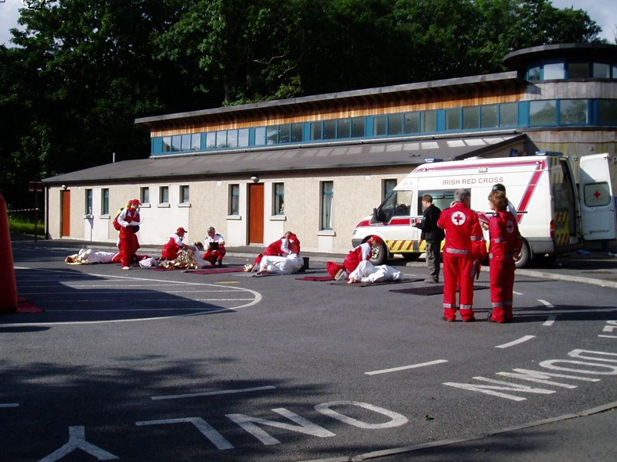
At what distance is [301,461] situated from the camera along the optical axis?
4.95m

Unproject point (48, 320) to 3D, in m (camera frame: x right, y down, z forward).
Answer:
(-4.09, 1.41, 11.53)

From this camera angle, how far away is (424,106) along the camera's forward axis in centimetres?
3511

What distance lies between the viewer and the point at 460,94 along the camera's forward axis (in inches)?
1340

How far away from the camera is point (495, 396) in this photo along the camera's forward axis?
22.4 ft

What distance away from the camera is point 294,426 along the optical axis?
228 inches

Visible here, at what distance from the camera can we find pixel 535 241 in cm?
2039

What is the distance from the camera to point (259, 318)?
38.7ft

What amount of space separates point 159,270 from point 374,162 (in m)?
10.3

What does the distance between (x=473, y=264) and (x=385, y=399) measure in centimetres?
518

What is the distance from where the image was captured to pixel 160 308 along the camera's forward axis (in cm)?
1299

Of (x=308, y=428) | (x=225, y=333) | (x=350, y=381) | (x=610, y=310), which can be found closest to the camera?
(x=308, y=428)

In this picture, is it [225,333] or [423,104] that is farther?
[423,104]

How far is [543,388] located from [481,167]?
1494cm

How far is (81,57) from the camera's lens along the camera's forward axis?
5247 centimetres

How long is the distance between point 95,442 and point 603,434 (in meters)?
3.81

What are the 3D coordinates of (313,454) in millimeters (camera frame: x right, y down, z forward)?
(35, 1557, 5116)

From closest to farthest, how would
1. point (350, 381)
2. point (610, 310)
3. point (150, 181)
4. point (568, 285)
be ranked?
point (350, 381) < point (610, 310) < point (568, 285) < point (150, 181)

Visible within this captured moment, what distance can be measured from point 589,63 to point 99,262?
2328cm

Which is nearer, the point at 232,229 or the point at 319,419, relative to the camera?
the point at 319,419

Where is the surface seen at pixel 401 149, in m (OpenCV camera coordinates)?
(4.00, -3.51, 32.31)

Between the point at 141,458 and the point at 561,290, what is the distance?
12.6 meters

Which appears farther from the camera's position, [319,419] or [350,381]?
[350,381]
